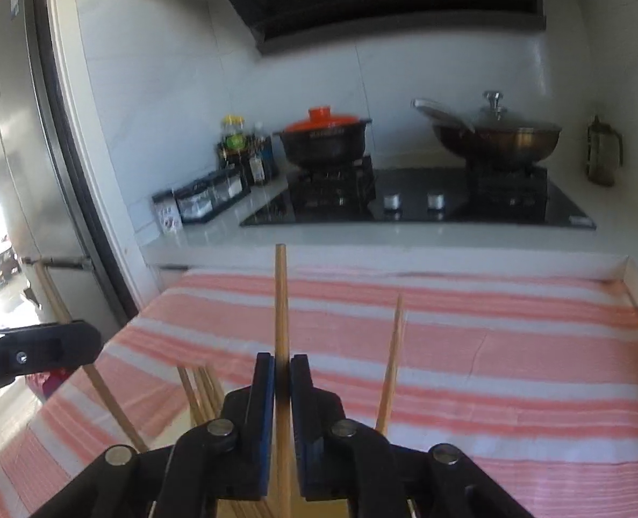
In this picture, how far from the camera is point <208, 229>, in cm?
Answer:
75.0 centimetres
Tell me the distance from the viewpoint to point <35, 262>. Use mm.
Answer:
890 millimetres
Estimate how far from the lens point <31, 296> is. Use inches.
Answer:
51.4 inches
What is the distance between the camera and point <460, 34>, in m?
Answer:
0.748 metres
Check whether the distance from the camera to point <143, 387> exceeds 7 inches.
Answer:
Yes
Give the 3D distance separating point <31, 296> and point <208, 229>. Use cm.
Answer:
145.6 centimetres
